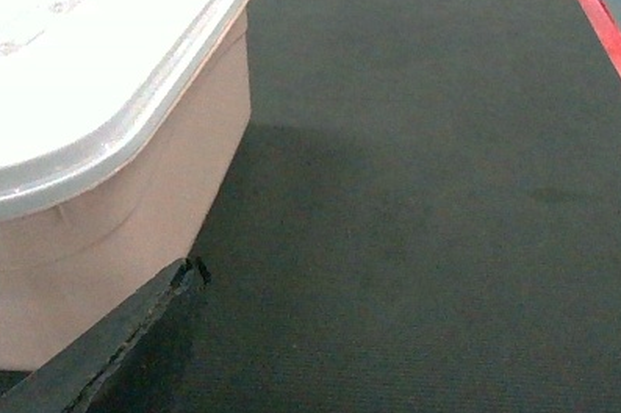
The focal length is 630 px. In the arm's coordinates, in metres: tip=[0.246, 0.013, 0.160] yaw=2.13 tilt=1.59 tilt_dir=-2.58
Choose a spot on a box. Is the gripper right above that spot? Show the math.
Box: pixel (43, 247)
Spot straight below the gripper: below the image
Error right in the image: about -0.162 m
Error up in the image: about 0.131 m
Image right, in the arm's axes = (cos(yaw), sin(yaw)) = (cos(2.13), sin(2.13)) = (-0.531, 0.848)
Image up, in the arm's axes = (-sin(yaw), cos(yaw)) = (-0.848, -0.531)
Move = error right * image right + error up * image up = -0.162 * (-0.531, 0.848) + 0.131 * (-0.848, -0.531) = (-0.025, -0.207) m
New position = tip + move = (0.246, 0.013) + (-0.025, -0.207) = (0.221, -0.194) m
Distance to move = sqrt((-0.025)^2 + (-0.207)^2) = 0.209 m
Lined up (within 0.02 m)? 0.209 >= 0.02, so no
